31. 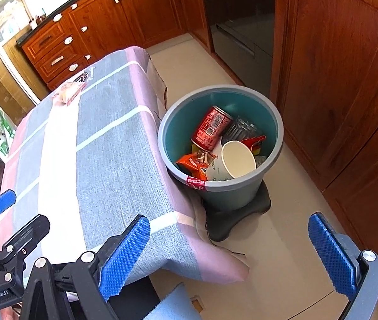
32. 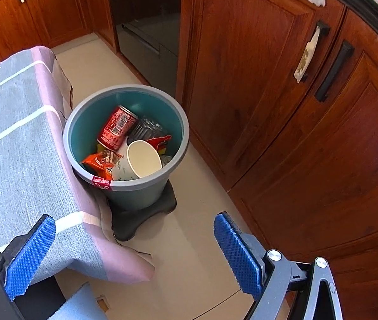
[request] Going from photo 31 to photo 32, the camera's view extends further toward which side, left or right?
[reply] right
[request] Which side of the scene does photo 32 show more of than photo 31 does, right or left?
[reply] right
